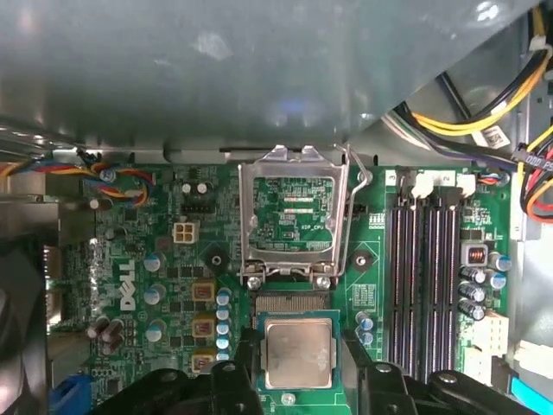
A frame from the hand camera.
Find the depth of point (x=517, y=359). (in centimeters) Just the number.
19.1
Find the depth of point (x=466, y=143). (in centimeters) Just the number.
18.4
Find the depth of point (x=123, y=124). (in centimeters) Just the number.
12.4
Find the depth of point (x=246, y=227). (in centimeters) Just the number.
16.2
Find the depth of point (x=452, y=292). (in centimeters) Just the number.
17.6
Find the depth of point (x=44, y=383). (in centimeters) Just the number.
12.8
